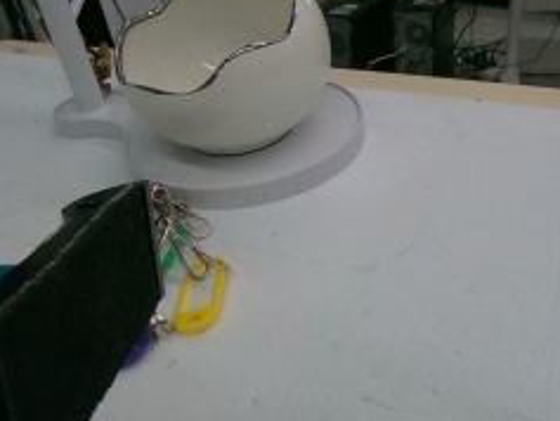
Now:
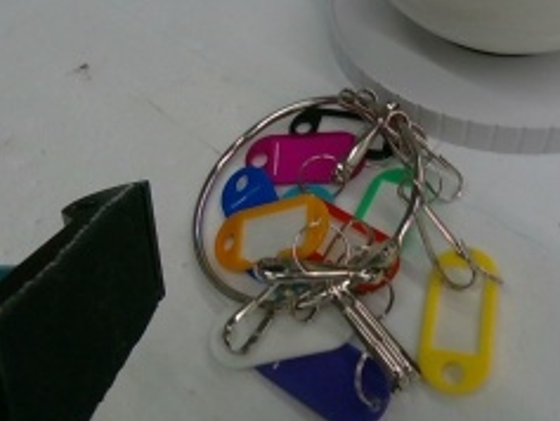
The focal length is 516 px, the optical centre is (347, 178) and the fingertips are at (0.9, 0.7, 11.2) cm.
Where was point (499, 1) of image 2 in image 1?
[212, 110]
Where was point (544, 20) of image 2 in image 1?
[240, 116]
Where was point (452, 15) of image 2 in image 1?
[194, 129]
